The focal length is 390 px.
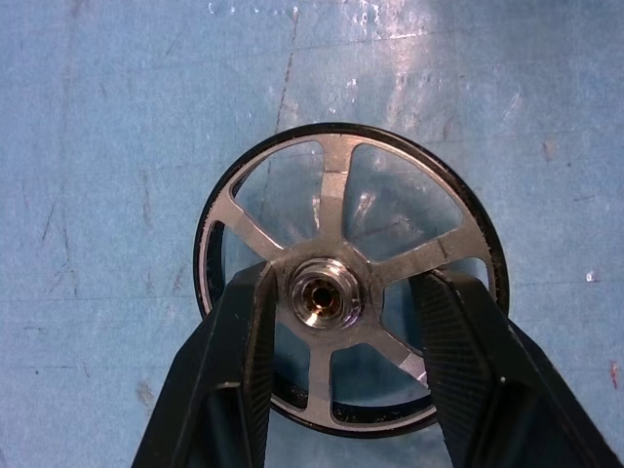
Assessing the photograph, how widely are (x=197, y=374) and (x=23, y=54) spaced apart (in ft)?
0.522

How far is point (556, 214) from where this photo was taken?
10.7 centimetres

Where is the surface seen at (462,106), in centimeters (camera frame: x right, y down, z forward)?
(4.5, -4.0, 11.3)

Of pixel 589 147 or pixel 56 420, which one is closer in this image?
pixel 589 147

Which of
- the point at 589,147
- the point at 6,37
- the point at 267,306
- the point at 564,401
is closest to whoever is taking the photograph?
the point at 564,401

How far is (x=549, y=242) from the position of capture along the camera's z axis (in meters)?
0.106

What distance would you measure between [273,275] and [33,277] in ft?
0.346

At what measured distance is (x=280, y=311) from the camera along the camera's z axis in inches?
4.25

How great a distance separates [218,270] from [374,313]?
0.055m

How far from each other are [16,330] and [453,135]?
169 millimetres

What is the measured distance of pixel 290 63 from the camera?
0.127 meters

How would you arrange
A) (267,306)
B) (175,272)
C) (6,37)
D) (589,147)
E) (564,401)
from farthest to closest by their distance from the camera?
(6,37), (175,272), (589,147), (267,306), (564,401)

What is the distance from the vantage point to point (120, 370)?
0.134 metres

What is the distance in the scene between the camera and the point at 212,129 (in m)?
0.130

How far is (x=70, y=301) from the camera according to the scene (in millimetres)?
138

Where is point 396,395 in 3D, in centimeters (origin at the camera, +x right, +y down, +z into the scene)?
(2.3, 4.2, 10.5)

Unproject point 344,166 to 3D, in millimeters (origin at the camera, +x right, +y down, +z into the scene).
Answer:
(9, -22, 111)

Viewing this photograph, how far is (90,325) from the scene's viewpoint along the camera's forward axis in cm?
13.6

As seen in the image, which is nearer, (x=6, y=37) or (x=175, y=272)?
(x=175, y=272)

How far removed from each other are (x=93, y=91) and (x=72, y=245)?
5.8cm

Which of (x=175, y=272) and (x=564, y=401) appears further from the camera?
(x=175, y=272)

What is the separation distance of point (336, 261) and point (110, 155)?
95 millimetres

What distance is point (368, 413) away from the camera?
103mm
